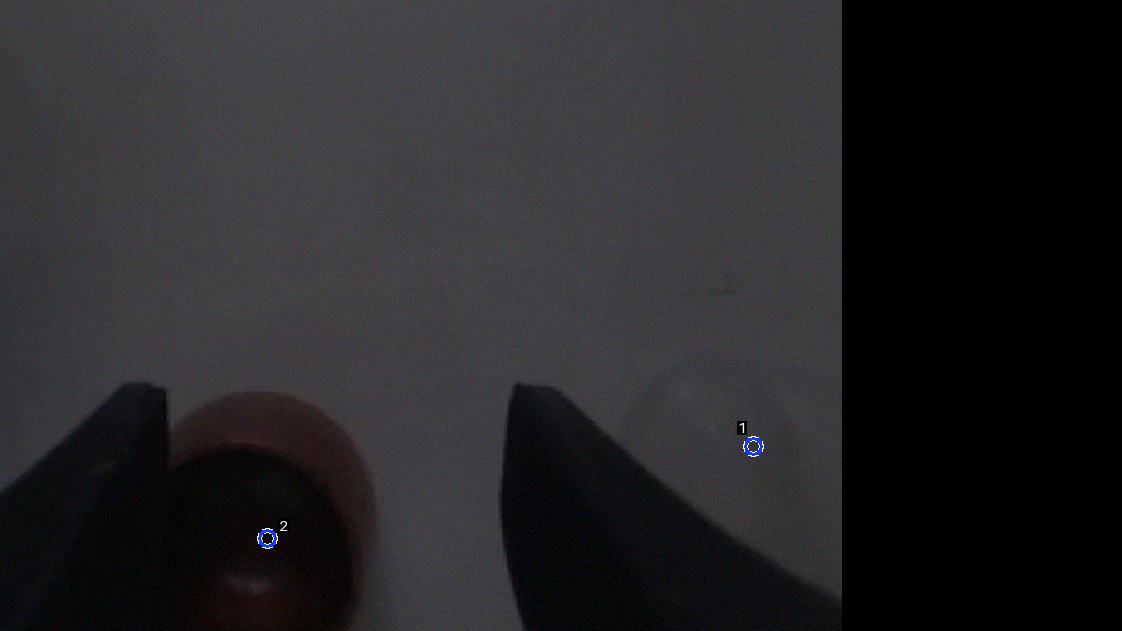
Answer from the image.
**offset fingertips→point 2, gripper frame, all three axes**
0.9 inches to the left; 5.4 inches down; 5.5 inches forward

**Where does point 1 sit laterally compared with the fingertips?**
5.6 inches to the right

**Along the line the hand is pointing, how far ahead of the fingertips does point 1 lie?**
approx. 6.1 inches

